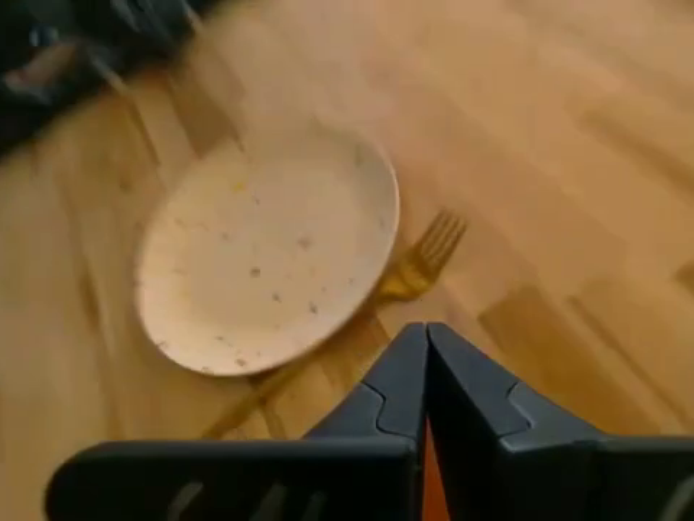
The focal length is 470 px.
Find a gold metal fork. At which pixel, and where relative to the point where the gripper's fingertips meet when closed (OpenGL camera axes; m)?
(422, 259), offset (0.029, 0.019, -0.186)

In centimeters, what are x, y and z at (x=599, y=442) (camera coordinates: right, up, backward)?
(2.1, -1.5, -3.7)

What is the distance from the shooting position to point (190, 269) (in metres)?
0.362

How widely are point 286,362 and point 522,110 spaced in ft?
0.766

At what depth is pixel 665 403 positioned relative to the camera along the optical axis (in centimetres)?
20.5

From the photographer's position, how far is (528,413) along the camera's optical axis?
0.063 metres

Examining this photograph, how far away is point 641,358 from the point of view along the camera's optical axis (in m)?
0.218

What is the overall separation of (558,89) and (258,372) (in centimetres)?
27.9

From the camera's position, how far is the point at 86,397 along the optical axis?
34.7 centimetres

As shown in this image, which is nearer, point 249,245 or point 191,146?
point 249,245

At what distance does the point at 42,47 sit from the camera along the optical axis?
0.628m

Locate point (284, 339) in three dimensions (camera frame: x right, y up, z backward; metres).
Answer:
(-0.039, -0.049, -0.298)

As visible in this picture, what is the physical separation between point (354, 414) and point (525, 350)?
0.666 ft

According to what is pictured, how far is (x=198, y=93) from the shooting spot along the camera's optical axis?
0.489m

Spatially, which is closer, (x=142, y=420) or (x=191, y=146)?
(x=142, y=420)

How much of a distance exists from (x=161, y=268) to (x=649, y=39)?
0.388 metres

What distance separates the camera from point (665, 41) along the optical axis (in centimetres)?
30.1

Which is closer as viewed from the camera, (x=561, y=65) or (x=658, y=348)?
(x=658, y=348)
